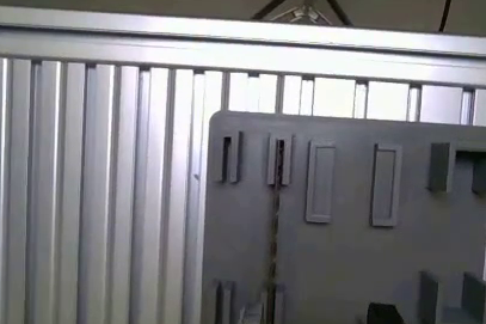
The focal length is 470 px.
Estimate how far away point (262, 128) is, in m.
0.337
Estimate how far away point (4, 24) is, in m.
0.340
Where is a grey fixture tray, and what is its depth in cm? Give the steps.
Position in the image: (386, 200)
Endpoints: (205, 255), (481, 270)
Size in the image = sqrt((481 - 205)^2 + (270 - 255)^2) = 276 px
Physical size ≈ 20.4 cm
Depth = focal length * physical size / size in the image = 470 * 20.4 / 276 = 34.7 cm
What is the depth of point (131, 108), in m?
0.346
